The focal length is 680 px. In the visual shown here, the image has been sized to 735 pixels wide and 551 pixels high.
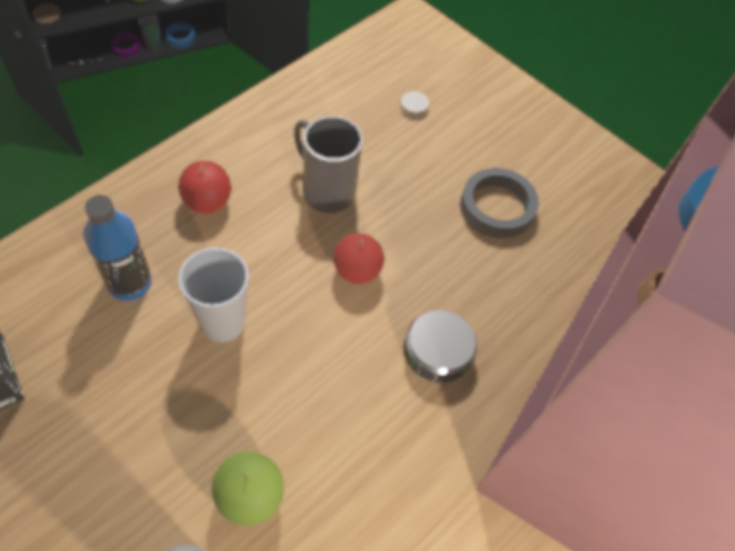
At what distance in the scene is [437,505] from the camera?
0.739 metres

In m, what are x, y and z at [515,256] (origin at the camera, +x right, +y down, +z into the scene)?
(0.194, -0.025, 0.925)

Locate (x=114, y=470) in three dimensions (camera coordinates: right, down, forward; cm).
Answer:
(-28.0, 21.5, 72.2)

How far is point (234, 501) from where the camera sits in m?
0.657

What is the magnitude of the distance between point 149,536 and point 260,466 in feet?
0.482

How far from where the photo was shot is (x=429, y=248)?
0.919 m

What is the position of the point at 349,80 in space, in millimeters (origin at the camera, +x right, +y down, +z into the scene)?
(-29, -297, 1071)

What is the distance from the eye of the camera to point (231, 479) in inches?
26.14

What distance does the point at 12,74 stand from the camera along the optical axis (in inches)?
83.33

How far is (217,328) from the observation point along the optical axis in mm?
775

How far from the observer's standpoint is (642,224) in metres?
0.925

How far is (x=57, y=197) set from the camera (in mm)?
2018

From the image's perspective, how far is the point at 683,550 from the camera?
59.0cm
